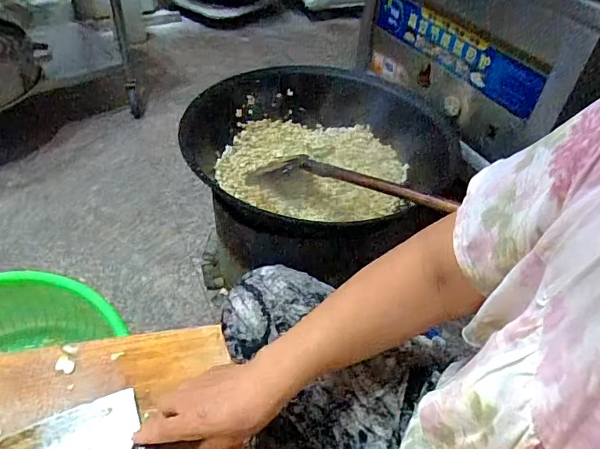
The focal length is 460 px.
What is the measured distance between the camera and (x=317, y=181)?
1.02 meters

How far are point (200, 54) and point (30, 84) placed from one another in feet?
2.80

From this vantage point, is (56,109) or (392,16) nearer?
(392,16)

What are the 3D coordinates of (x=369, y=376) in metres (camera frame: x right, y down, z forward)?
(0.076, 0.167, 0.500)

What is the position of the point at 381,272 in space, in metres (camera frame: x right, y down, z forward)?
(0.076, 0.045, 0.424)

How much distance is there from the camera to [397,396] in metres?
0.49

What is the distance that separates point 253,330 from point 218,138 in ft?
2.19

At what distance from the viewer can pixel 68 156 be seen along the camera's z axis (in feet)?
4.34

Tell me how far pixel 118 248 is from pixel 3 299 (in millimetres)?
393

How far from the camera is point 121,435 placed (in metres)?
0.47

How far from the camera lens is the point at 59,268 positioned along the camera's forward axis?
108.9 cm

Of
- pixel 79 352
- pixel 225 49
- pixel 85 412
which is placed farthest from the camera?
pixel 225 49

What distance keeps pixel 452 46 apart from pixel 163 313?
87.8cm

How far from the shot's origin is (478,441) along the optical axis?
0.30 meters

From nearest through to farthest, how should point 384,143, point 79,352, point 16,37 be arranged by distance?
point 79,352, point 384,143, point 16,37

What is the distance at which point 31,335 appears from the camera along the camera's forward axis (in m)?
0.81

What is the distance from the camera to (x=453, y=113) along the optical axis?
1.04m

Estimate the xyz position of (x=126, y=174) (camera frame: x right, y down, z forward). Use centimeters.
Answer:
(-52.0, -14.9, 136.3)

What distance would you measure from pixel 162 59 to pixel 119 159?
666mm

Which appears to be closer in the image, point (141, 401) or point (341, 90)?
point (141, 401)

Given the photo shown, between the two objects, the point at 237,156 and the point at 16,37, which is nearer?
the point at 237,156

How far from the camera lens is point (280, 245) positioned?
84.5cm

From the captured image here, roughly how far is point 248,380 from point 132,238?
83.9cm
